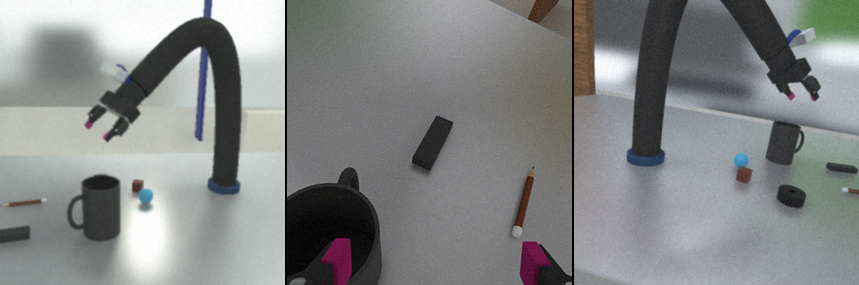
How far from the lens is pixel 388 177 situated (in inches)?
13.88

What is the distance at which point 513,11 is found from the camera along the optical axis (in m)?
1.93

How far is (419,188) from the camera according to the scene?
34.9cm

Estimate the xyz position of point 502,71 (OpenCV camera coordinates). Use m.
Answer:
(0.136, -0.133, 0.509)

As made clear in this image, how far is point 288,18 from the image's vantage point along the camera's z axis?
51.6cm

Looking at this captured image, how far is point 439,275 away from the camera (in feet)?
0.96

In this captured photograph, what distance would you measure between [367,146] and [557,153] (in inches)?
11.10

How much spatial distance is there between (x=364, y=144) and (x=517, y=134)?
230 millimetres

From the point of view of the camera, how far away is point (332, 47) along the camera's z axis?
0.49m

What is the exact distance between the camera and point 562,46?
23.10 inches

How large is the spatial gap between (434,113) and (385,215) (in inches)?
6.94

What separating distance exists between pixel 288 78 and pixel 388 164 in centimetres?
21.6

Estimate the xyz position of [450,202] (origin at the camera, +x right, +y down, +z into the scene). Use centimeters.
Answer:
(2.7, 7.5, 34.3)

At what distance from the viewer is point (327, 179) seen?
0.34m

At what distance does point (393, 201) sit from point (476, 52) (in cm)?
34.6

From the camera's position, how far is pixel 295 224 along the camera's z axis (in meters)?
0.23

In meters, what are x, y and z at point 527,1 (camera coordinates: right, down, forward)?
(0.746, -1.067, 2.048)

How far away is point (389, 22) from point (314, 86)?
22.0 centimetres

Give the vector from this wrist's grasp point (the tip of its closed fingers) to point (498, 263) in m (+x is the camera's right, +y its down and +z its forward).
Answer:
(0.075, 0.088, 0.192)
